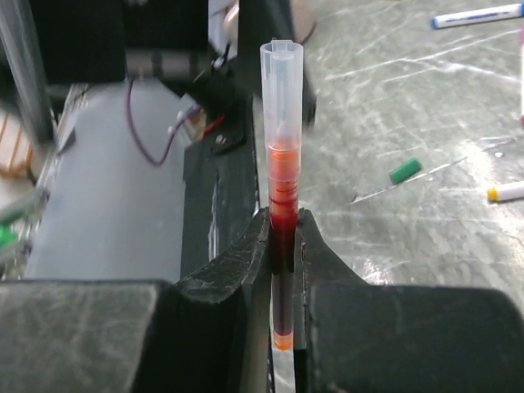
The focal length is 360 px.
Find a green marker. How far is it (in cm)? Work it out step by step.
Location: (401, 174)
Edges: (391, 180), (418, 162)
Apparent size = sqrt((418 - 391)**2 + (180 - 162)**2) = 32 px
True size ~ 3.2 cm
Depth = focal length * true size / apparent size = 360 * 3.2 / 32 = 36.0 cm
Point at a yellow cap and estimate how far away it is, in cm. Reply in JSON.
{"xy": [492, 193], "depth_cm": 29.9}
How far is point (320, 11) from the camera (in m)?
0.571
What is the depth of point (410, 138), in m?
0.374
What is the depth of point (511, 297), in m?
0.264
